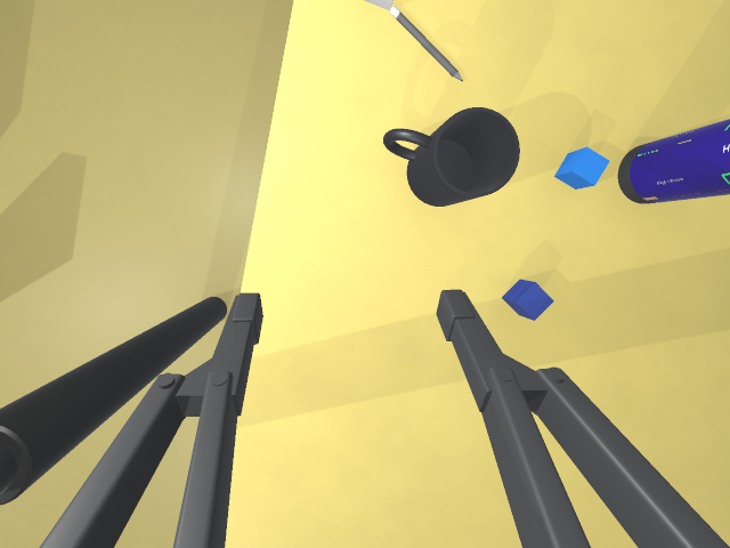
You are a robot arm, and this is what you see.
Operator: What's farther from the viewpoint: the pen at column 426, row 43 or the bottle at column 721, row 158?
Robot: pen
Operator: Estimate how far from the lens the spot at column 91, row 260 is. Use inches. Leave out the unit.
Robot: 44.7
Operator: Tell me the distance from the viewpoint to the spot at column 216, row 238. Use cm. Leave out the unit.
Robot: 118.9
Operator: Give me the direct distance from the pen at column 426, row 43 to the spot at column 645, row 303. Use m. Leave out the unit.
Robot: 0.360
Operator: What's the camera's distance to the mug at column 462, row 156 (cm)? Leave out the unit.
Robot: 39.5
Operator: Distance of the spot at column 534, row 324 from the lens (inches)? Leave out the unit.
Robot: 16.8
